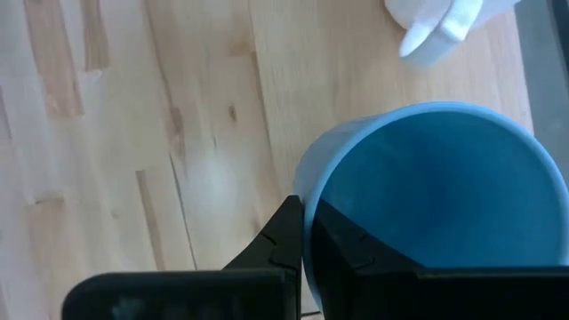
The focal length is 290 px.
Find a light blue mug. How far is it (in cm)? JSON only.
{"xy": [433, 172], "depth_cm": 14.4}
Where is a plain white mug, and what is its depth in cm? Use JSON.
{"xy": [447, 26], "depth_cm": 13.4}
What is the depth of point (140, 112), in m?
0.34
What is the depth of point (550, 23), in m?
1.17
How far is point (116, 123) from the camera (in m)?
0.34
